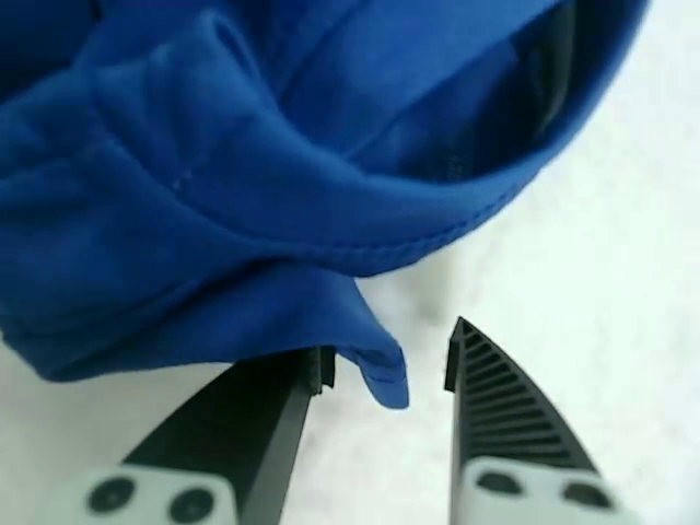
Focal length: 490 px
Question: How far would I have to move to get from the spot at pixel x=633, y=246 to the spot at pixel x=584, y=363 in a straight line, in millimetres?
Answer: 34 millimeters

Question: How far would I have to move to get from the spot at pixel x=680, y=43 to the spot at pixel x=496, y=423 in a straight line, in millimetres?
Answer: 90 millimeters

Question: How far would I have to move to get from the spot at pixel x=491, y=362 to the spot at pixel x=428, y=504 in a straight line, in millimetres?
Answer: 70 millimeters

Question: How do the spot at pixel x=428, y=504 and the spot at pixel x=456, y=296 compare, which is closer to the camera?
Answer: The spot at pixel x=456, y=296

